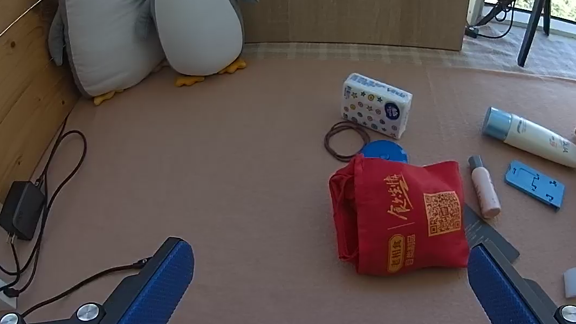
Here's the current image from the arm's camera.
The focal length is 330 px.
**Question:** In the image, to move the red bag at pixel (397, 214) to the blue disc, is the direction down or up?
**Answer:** Up.

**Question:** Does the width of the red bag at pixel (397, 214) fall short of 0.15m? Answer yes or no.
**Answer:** Yes.

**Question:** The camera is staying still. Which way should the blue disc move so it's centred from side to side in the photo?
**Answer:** Left.

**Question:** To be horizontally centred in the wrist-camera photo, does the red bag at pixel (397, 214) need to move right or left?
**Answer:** Left.

